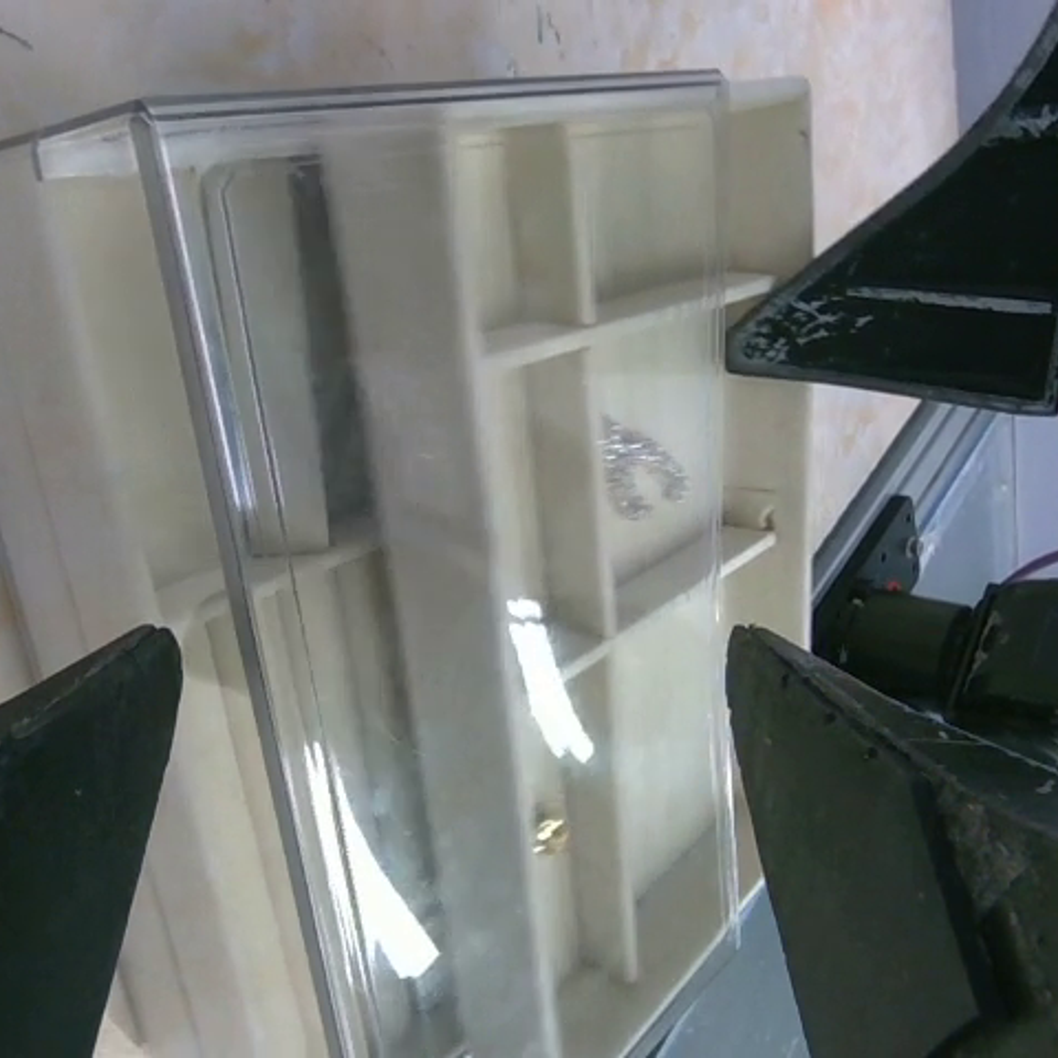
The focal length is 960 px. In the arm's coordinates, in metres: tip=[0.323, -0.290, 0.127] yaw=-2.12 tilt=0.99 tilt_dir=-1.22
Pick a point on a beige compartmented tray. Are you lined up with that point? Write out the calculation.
Beige compartmented tray: pixel (547, 265)
Spot straight below the gripper: (128, 555)
Error right in the picture ≈ 0.053 m
Error up in the picture ≈ 0.065 m
Picture right, in the arm's axes = (cos(yaw), sin(yaw)) = (cos(-2.12), sin(-2.12)) = (-0.522, -0.853)
Picture up, in the arm's axes = (-sin(yaw), cos(yaw)) = (0.853, -0.522)
Move = error right × picture right + error up × picture up = 0.053 × (-0.522, -0.853) + 0.065 × (0.853, -0.522) = (0.028, -0.079) m
Target = tip + move = (0.323, -0.290) + (0.028, -0.079) = (0.351, -0.369) m
Distance to move = √(0.028² + (-0.079)²) = 0.084 m
Lined up (within 0.02 m)? 0.084 ≥ 0.02, so no
